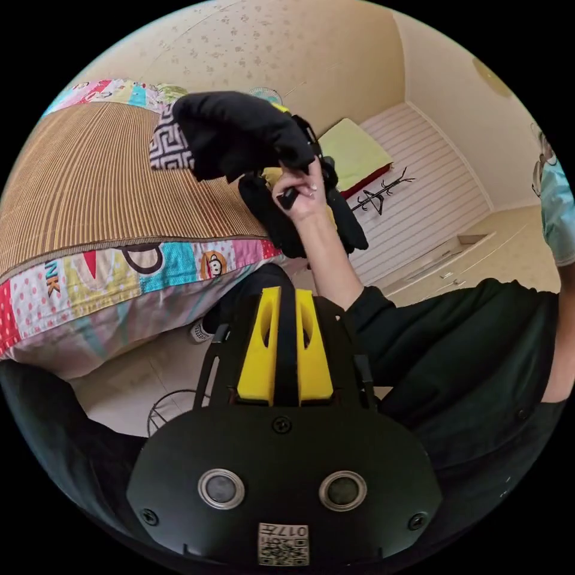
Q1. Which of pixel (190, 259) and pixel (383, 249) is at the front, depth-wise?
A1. pixel (190, 259)

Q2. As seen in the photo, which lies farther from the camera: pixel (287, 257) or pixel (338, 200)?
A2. pixel (338, 200)

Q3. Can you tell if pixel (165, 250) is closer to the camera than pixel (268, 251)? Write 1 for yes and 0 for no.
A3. 1

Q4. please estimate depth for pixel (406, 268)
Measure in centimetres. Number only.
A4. 213.7

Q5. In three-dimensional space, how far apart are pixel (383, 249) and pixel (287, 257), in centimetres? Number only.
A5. 227.7

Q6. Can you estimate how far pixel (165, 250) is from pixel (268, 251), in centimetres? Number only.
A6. 29.9

